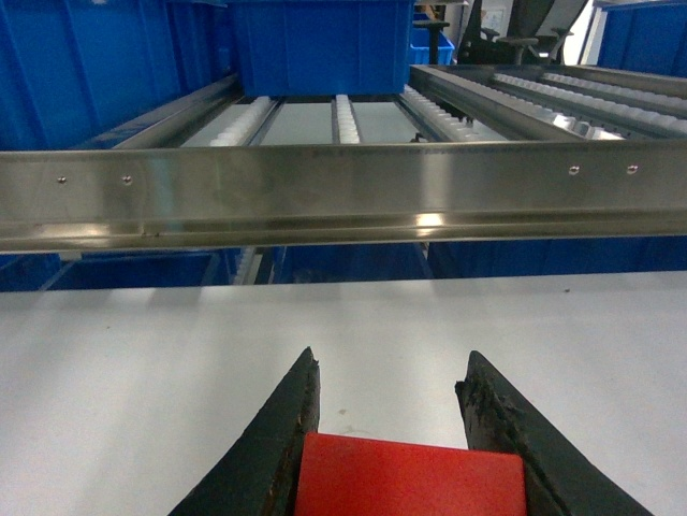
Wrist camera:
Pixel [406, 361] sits 0.42 m from the camera.
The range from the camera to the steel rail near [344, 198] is 0.41 m.
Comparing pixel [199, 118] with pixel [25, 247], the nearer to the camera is pixel [25, 247].
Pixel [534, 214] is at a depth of 0.43 m.
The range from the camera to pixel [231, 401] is 0.38 m.
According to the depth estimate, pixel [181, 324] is 0.46 m from the camera.
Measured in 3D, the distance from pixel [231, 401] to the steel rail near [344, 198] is 0.21 m.
